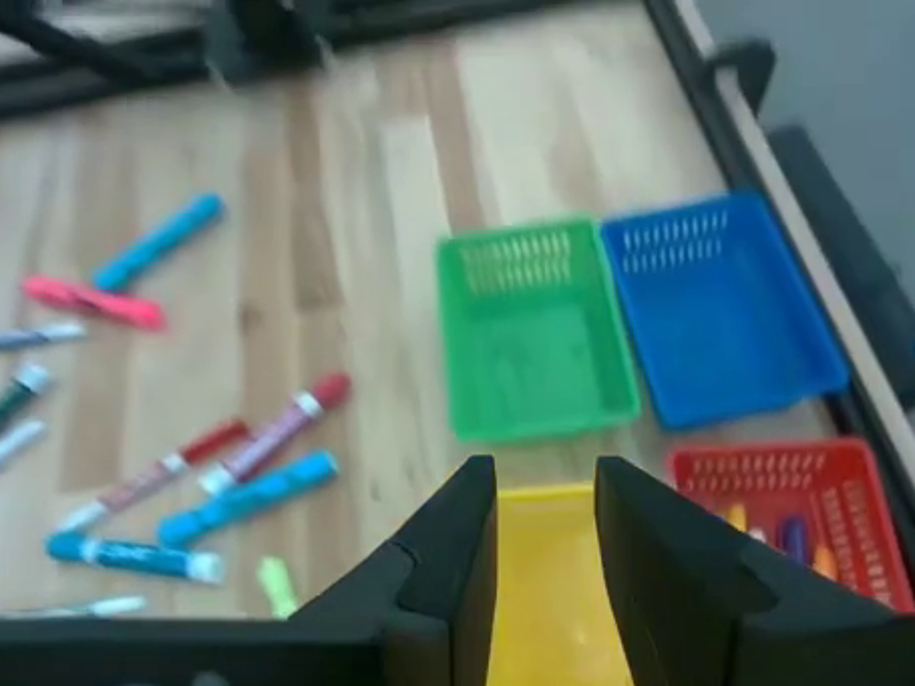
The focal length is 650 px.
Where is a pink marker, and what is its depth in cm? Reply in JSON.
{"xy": [232, 471], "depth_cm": 43.7}
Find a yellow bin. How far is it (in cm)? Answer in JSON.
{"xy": [558, 670], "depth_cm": 37.7}
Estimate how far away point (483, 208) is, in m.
0.54
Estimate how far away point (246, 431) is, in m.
0.47
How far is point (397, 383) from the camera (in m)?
0.47
